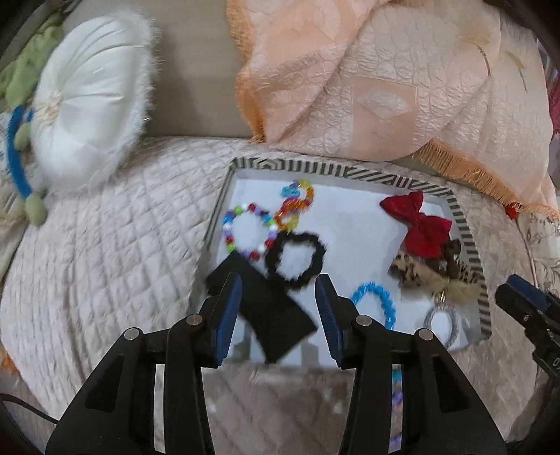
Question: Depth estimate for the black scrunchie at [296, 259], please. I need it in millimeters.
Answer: about 221 millimeters

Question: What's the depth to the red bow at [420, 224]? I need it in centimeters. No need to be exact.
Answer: about 22 centimeters

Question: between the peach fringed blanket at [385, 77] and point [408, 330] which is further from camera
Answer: the peach fringed blanket at [385, 77]

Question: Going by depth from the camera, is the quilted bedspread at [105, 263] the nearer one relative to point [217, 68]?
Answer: yes

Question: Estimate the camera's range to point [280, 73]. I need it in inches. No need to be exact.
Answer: about 9 inches

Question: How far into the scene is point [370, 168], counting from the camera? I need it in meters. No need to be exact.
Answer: about 0.32 meters

